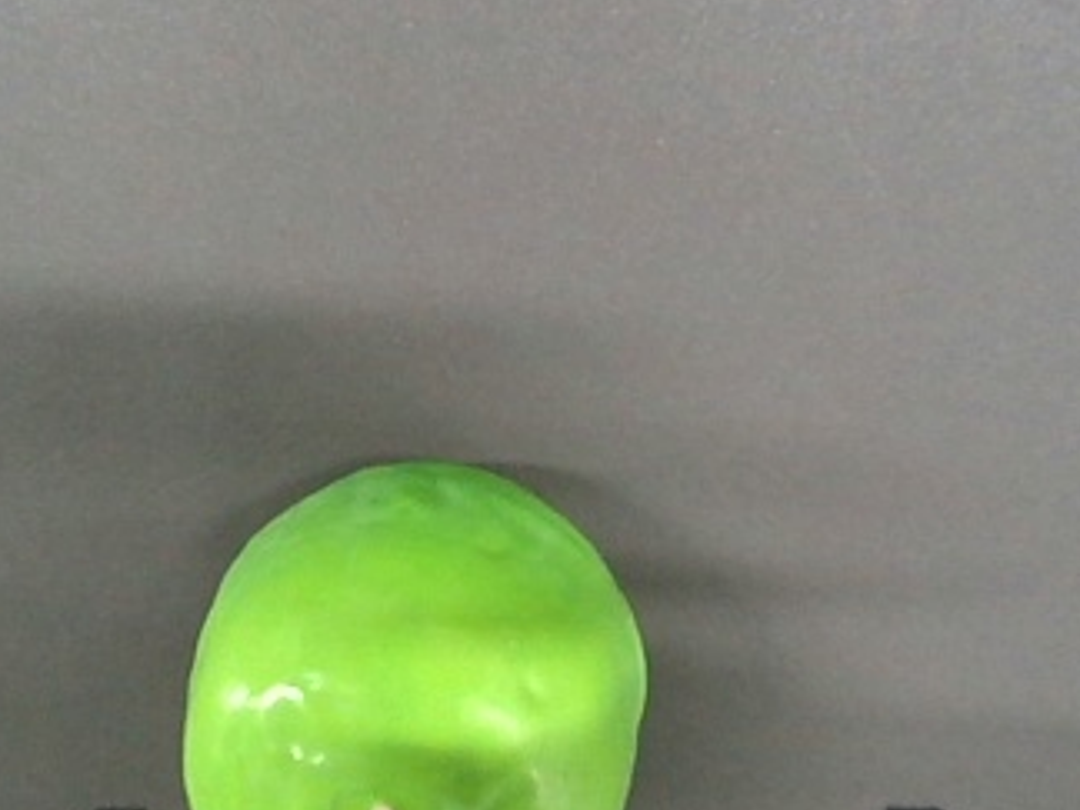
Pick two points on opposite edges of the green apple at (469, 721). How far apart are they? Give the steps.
Actual size ~ 6.8 cm
Edges: (196, 672), (635, 751)
Apparent size = sqrt((635 - 196)**2 + (751 - 672)**2) = 446 px
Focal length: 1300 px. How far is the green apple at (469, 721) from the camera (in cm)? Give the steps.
Depth = focal length * actual size / apparent size = 1300 * 6.8 / 446 = 19.8 cm
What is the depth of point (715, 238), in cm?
23.3
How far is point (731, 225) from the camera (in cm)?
23.2
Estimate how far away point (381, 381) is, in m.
0.240
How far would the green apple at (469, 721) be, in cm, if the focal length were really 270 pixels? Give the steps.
Depth = focal length * actual size / apparent size = 270 * 6.8 / 446 = 4.1 cm
